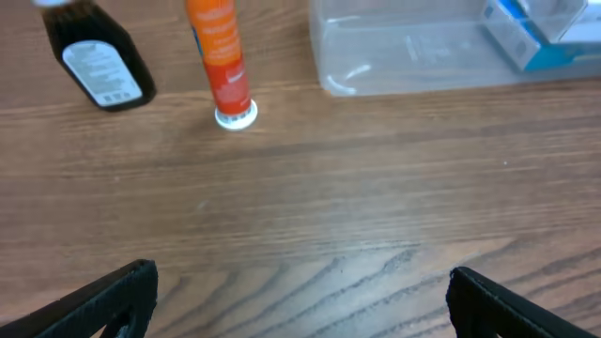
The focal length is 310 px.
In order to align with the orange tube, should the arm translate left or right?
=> Left
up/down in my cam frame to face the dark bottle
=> Up
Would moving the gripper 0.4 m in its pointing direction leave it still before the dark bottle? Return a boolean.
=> False
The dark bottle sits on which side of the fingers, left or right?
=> Left
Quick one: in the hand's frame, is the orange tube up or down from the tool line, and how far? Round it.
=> 0.05 m up
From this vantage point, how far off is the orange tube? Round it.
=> 0.19 m
